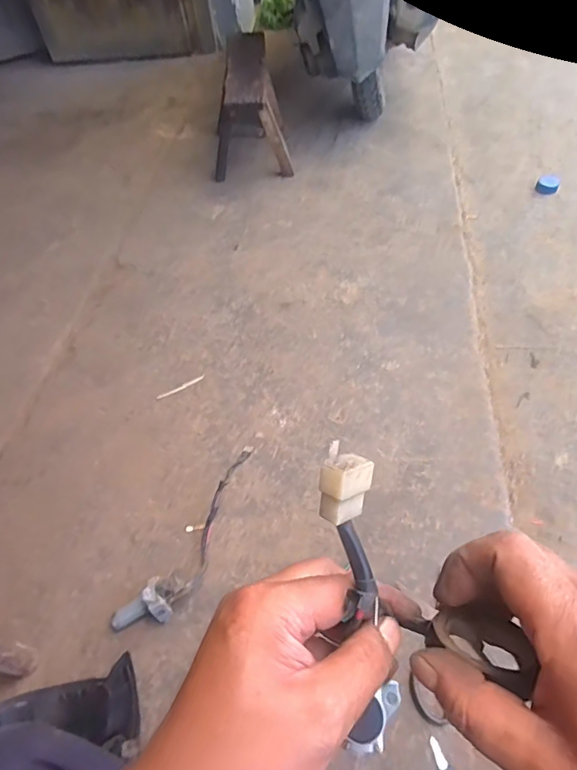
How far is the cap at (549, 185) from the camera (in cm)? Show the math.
Opposite edges: (535, 185), (560, 185)
True size ≈ 7.4 cm
Size in the image = 560 - 535 = 25 px
Focal length ≈ 480 px
Depth = focal length · true size / size in the image = 480 · 7.4 / 25 = 142.1 cm
